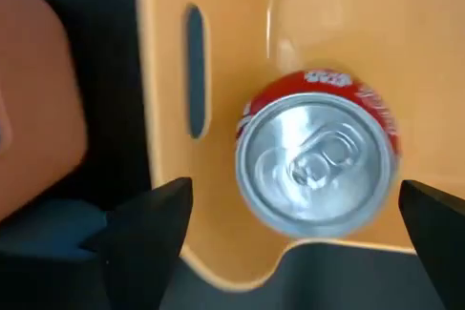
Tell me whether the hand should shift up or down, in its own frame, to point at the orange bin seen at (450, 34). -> Move up.
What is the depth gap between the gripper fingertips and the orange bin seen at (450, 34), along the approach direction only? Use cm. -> About 11.5 centimetres.
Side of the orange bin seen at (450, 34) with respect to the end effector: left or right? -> I'm going with right.
